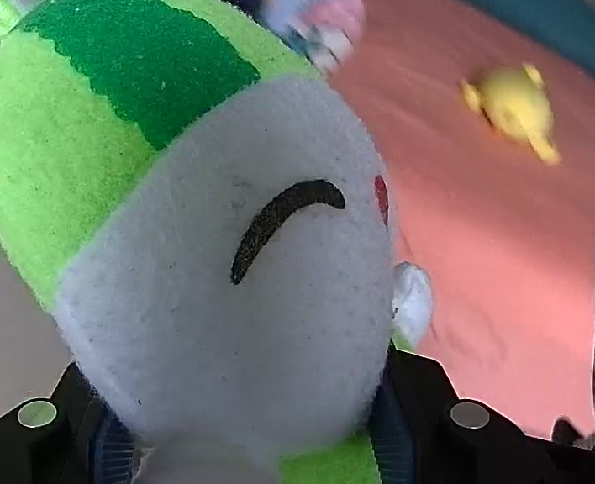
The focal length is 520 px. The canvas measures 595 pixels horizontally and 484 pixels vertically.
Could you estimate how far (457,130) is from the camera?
99.7cm

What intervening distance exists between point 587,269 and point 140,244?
3.207 feet

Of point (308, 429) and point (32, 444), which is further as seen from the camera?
point (308, 429)

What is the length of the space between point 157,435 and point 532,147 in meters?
1.166

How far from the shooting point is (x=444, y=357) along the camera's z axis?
3.189ft

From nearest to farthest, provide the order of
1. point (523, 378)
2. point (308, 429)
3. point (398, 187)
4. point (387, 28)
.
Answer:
point (308, 429), point (398, 187), point (523, 378), point (387, 28)

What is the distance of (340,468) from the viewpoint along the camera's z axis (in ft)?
0.315

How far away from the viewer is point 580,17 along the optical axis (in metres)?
1.621

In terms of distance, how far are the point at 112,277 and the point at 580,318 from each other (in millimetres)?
953

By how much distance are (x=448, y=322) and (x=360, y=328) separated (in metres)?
0.884

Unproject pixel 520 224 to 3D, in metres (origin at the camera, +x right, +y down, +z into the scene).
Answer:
(0.400, -0.026, 0.871)

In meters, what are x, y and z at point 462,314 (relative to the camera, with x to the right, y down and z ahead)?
(0.299, 0.133, 0.903)

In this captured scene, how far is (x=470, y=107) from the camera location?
109.2cm

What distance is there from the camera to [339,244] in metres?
0.084

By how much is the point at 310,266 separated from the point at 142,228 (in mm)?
27

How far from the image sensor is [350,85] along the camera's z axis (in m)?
0.960

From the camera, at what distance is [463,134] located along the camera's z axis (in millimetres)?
995

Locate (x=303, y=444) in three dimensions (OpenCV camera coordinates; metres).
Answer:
(0.002, 0.037, 0.091)

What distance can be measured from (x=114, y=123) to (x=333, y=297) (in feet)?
0.143

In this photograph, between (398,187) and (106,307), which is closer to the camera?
(106,307)

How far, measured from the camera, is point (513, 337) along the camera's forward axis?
900 mm

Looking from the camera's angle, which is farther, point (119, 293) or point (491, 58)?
point (491, 58)

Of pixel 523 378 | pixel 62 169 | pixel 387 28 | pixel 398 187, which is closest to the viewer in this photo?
pixel 62 169
